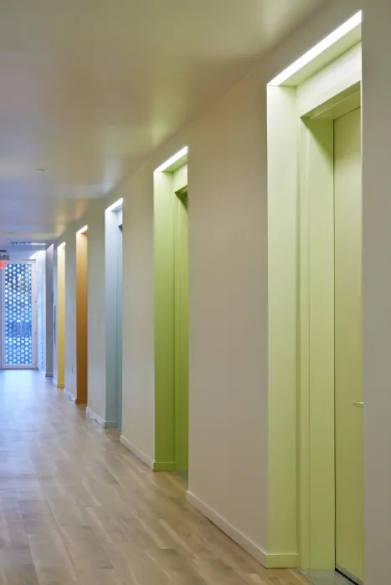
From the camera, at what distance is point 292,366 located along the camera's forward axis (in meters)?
4.81

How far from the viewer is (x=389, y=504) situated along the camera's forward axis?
10.9 feet

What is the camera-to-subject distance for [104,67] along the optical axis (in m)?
5.05

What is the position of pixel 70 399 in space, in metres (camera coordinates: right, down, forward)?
(-2.09, 1.79, 14.48)

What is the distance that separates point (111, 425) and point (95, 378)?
1.15 metres

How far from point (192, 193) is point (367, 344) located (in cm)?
333

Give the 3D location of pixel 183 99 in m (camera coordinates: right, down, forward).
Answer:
(-0.08, -1.31, 5.82)

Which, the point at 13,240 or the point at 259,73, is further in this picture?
the point at 13,240

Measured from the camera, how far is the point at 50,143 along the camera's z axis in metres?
7.38

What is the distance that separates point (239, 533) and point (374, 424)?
214 centimetres

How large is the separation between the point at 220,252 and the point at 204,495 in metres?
1.76

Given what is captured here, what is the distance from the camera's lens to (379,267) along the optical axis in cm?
341

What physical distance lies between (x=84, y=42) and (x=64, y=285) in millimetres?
12720

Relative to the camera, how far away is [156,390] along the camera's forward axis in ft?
25.8

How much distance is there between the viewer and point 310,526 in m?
4.73

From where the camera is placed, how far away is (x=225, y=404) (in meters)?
5.68

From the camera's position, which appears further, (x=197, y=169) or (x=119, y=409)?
(x=119, y=409)

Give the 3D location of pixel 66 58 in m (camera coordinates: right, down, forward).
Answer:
(-0.73, -1.32, 4.88)

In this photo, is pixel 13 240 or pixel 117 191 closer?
pixel 117 191

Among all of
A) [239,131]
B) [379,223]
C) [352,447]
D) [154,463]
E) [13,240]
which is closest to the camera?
[379,223]

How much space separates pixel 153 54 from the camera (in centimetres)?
483

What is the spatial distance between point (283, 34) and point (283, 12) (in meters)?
0.34

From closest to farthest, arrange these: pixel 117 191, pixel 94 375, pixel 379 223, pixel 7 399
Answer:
pixel 379 223 → pixel 117 191 → pixel 94 375 → pixel 7 399
